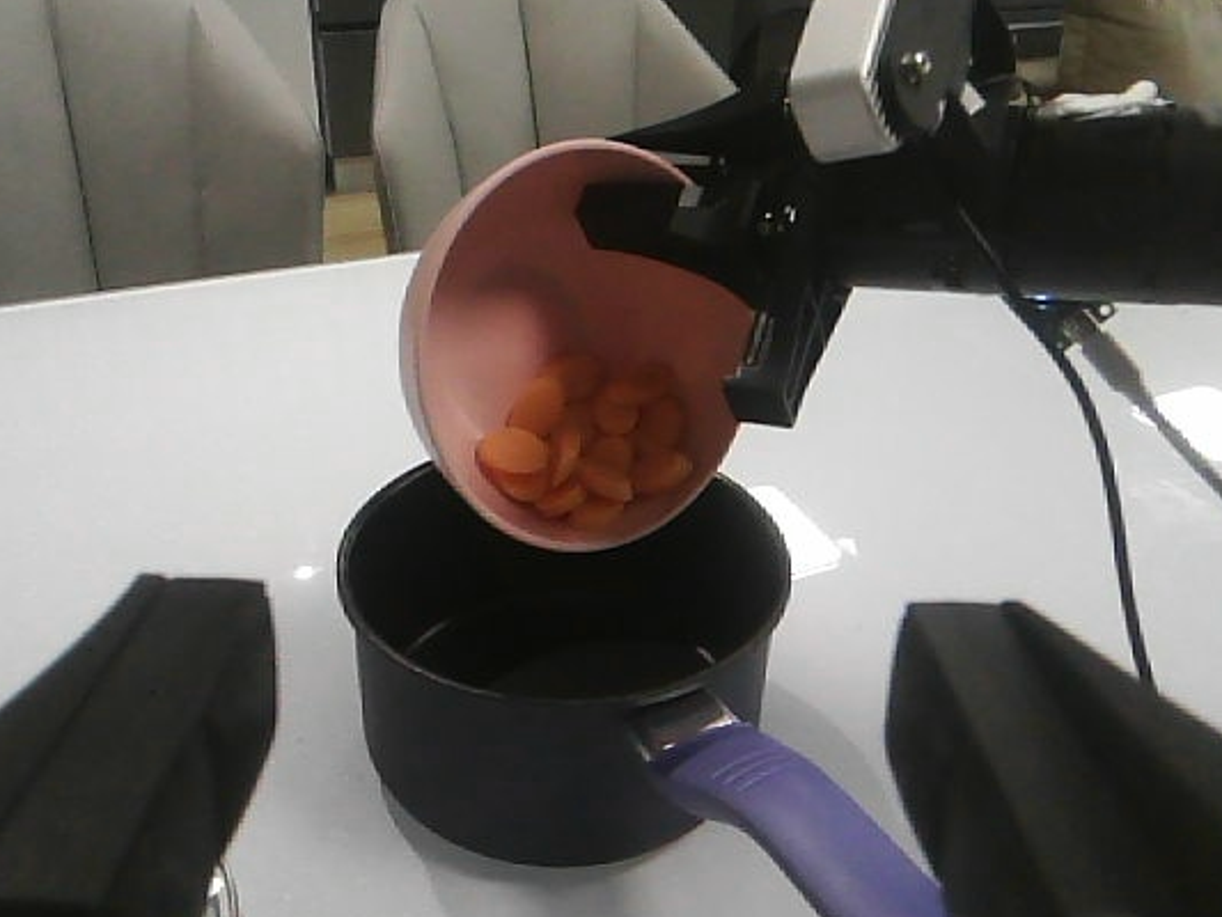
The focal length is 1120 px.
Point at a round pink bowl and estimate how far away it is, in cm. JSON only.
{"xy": [512, 292], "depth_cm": 40.4}
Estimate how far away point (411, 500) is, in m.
0.47
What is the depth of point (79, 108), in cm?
122.9
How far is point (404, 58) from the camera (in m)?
1.28
